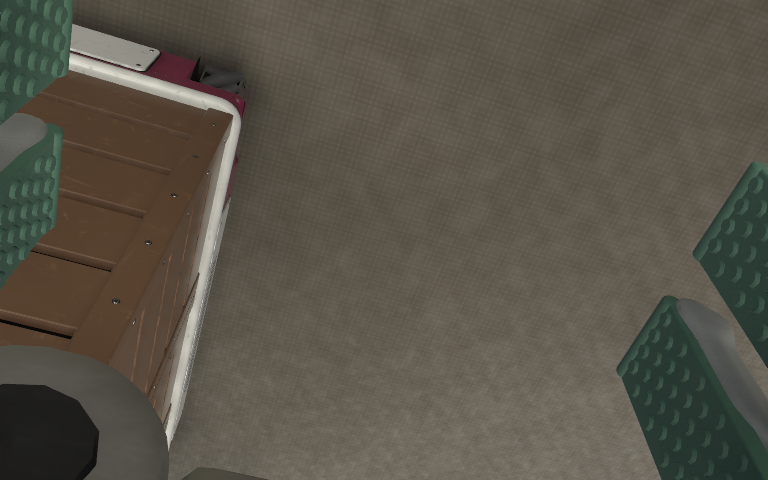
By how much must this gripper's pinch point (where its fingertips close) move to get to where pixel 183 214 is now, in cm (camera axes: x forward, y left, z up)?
(51.2, 17.8, 1.4)

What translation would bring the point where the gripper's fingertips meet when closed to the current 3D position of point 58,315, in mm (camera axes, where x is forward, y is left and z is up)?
(373, 226, -61)

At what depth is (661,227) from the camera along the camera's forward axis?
1.07m

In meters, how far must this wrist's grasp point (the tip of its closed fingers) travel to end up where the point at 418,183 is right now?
0.92

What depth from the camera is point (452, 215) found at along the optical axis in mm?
1070

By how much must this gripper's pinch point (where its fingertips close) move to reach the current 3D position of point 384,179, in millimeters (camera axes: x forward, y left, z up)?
(912, 1, 78)

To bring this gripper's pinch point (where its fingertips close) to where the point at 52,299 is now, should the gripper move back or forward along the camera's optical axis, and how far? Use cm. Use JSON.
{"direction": "forward", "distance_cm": 38.3}

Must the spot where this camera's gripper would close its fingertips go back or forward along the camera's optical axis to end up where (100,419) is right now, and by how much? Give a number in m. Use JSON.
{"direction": "back", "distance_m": 0.088}

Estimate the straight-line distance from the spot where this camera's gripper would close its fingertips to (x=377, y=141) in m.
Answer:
0.89

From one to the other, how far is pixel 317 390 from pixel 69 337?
2.636 ft

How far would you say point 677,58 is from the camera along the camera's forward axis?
93.2 centimetres

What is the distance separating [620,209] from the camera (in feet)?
3.46

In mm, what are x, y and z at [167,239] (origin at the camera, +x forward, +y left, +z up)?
(603, 179, 0)

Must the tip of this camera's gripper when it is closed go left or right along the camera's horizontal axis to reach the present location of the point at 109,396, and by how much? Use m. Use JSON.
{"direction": "left", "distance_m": 0.017}

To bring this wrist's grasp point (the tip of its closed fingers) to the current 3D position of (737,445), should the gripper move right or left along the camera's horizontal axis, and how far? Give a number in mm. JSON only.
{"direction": "right", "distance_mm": 52}

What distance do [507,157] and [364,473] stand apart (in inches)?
27.75

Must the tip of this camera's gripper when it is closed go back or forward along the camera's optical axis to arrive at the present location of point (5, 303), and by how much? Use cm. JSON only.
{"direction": "forward", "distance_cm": 36.7}

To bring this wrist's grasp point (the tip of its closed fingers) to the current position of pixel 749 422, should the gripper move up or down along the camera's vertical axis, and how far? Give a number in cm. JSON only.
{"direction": "down", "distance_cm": 3.7}

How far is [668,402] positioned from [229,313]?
1.10 meters

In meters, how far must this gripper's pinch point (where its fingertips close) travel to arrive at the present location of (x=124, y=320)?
0.43
